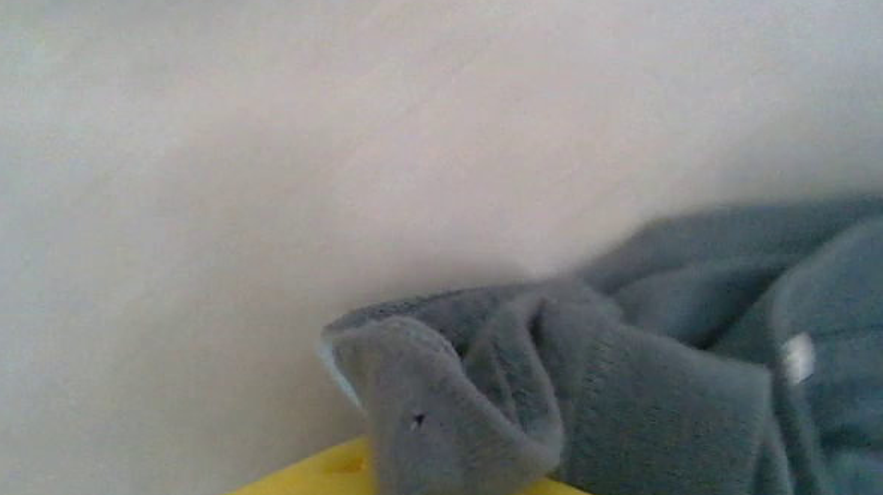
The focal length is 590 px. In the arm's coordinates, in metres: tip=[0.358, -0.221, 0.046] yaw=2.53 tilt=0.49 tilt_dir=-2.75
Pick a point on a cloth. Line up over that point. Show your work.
Cloth: pixel (692, 377)
Going straight down, the gripper lands at: (365, 416)
Gap right in the image ≈ 0.047 m
Gap up in the image ≈ 0.012 m
Image right, in the arm's axes = (cos(yaw), sin(yaw)) = (cos(2.53), sin(2.53)) = (-0.819, 0.574)
Image up, in the arm's axes = (-sin(yaw), cos(yaw)) = (-0.574, -0.819)
Move = gap right × image right + gap up × image up = 0.047 × (-0.819, 0.574) + 0.012 × (-0.574, -0.819) = (-0.045, 0.017) m
Target = tip + move = (0.358, -0.221) + (-0.045, 0.017) = (0.313, -0.204) m
Length of the move = √((-0.045)² + 0.017²) = 0.048 m
Lined up before moving (within 0.02 m)? 0.048 ≥ 0.02, so no
